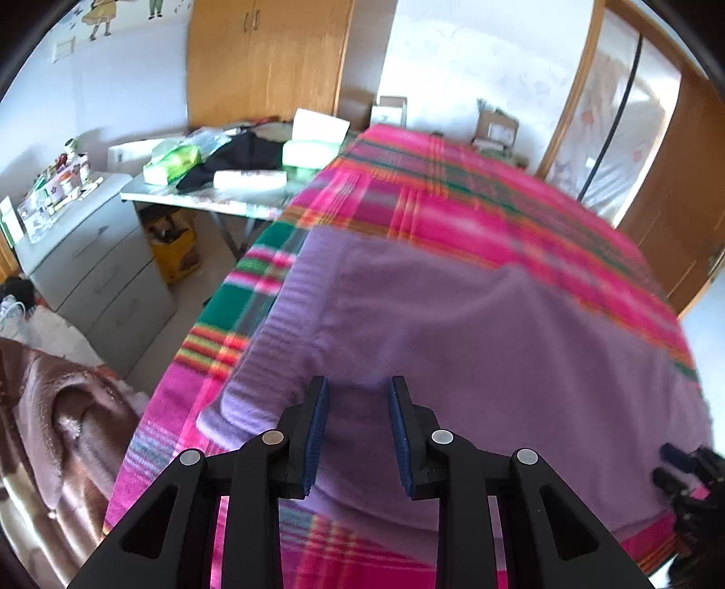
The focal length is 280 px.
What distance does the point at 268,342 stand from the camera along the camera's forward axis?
0.132m

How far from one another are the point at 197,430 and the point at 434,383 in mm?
123

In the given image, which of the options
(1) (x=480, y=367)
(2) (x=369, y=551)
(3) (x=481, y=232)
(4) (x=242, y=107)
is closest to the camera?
(2) (x=369, y=551)

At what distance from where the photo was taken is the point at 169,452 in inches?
4.16

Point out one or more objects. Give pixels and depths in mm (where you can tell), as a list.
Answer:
- cluttered folding table (217,199): 454 mm
- wood-framed door (635,118)

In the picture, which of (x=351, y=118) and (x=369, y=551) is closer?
(x=369, y=551)

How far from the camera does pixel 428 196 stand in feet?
0.983

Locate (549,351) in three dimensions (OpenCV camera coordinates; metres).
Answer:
(0.115, 0.024, 0.142)

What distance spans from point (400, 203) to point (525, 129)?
1381 mm

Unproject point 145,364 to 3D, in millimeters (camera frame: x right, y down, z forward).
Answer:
(-777, 191, 771)

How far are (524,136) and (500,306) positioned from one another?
1.499 m

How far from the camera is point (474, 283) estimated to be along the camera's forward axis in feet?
0.530

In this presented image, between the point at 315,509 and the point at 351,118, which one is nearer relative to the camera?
the point at 315,509

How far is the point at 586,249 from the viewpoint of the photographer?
1.064ft

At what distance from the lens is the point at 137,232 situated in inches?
24.19

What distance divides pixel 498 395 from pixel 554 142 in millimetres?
1590

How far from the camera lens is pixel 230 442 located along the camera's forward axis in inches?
4.06

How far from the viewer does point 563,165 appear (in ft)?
4.074
